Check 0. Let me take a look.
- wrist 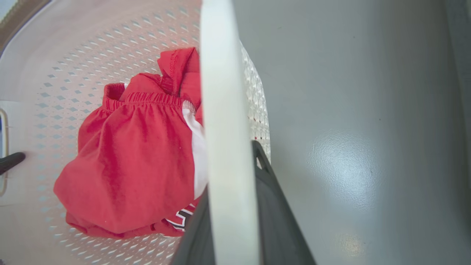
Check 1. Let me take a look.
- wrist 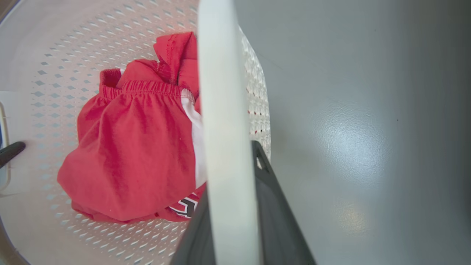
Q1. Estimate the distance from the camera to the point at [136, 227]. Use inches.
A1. 7.1 inches

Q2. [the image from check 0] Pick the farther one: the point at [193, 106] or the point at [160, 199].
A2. the point at [193, 106]

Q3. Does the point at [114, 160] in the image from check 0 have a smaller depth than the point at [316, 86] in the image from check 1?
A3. yes

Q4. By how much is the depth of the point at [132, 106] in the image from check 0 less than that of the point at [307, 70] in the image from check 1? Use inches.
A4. 1.4 inches

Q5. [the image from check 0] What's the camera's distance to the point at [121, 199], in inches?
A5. 5.3 inches

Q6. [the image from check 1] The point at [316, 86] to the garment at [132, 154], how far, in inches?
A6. 7.2 inches

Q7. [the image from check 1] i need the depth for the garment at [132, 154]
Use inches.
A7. 6.0 inches

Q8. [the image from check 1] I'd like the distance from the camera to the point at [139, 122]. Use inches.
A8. 5.9 inches

